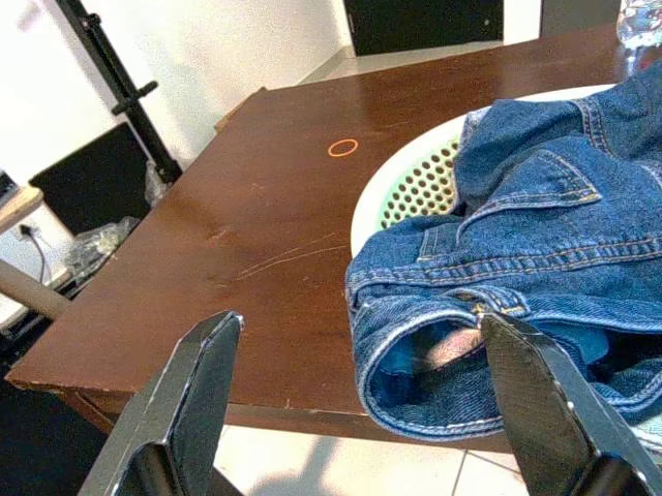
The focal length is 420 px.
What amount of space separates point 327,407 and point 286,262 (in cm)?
17.6

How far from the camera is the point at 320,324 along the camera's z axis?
0.36 metres

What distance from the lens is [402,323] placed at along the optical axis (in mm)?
127

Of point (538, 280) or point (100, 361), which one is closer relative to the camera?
point (538, 280)

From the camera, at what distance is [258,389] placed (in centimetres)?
33.1

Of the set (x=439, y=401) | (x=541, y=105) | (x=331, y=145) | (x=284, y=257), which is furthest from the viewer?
(x=331, y=145)

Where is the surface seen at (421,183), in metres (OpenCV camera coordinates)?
(0.067, -0.048, 0.337)

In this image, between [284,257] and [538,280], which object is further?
[284,257]

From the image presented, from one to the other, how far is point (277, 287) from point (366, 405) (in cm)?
29.5

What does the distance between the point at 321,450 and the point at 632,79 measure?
38.21 inches

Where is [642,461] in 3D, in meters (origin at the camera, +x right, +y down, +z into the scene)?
(0.047, 0.033, 0.065)

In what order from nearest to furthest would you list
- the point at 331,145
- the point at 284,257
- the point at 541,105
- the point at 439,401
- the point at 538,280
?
the point at 439,401, the point at 538,280, the point at 541,105, the point at 284,257, the point at 331,145

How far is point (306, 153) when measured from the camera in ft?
2.06

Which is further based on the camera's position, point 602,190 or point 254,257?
point 254,257

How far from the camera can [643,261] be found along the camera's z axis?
0.685 ft

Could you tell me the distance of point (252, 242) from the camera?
48.6 cm

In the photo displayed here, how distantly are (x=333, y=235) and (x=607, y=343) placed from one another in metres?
0.31

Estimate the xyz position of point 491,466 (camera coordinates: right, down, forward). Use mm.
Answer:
(326, 471, 894)

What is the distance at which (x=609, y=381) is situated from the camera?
0.15m

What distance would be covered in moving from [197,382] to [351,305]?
0.441 ft

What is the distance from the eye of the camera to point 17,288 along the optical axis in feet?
2.94

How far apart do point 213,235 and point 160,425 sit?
0.47 meters

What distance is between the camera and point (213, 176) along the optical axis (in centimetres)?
65.3
